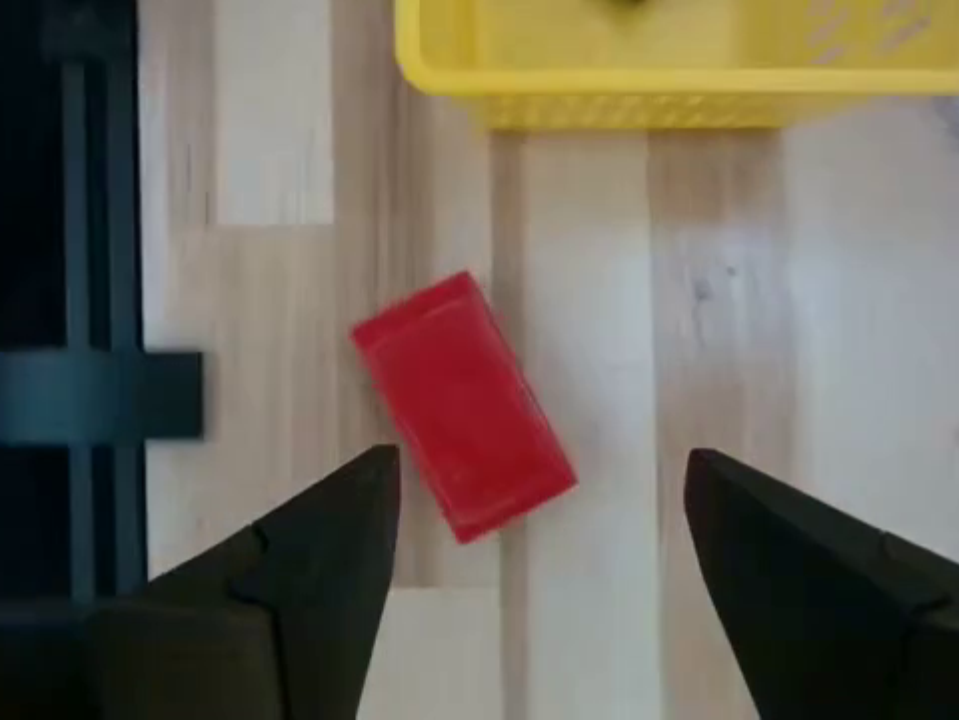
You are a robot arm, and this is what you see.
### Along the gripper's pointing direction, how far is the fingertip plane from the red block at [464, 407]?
About 53 mm.

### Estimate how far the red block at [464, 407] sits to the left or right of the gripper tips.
Left: 16 mm.

